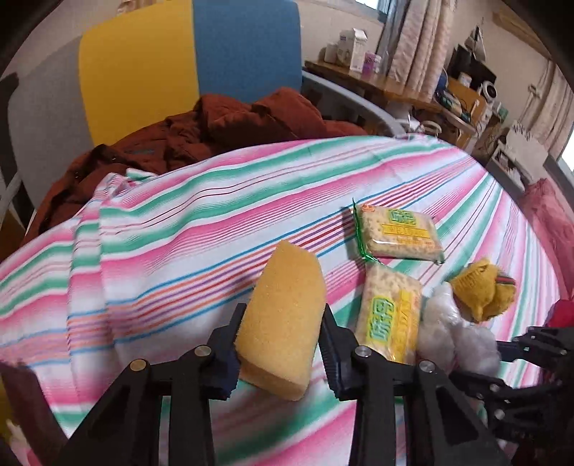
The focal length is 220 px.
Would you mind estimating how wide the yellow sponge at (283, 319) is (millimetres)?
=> 35 millimeters
